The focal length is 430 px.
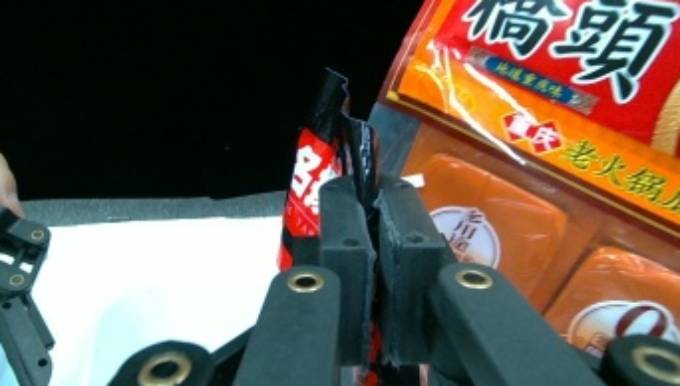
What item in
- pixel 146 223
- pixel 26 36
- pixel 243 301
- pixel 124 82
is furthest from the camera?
pixel 124 82

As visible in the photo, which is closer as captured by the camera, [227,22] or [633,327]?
[633,327]

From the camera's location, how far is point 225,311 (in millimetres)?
298

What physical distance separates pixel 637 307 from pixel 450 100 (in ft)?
0.33

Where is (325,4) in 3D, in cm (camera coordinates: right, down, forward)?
(-3.1, -38.1, 86.3)

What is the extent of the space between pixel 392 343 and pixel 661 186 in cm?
12.4

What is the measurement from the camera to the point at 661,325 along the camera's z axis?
0.15 metres

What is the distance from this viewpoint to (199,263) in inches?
12.93

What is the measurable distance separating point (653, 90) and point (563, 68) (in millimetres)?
29

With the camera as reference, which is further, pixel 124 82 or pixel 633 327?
pixel 124 82

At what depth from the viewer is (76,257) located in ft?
1.04

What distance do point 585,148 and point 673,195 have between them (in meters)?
0.03

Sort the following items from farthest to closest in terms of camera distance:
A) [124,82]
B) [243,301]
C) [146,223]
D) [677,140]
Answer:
[124,82], [146,223], [243,301], [677,140]

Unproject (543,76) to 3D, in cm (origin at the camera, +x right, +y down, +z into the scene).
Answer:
(7.5, -4.3, 15.9)

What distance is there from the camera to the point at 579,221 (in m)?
0.16

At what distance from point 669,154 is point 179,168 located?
36.11 inches

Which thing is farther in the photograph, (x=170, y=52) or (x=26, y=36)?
(x=170, y=52)

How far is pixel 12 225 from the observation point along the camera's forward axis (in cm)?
18.8

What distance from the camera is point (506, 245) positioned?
170 mm

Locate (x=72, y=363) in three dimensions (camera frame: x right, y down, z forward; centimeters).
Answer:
(-15.9, 10.1, 25.3)

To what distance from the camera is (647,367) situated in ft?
0.18

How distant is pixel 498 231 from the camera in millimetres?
170

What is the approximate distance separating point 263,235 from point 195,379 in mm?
310
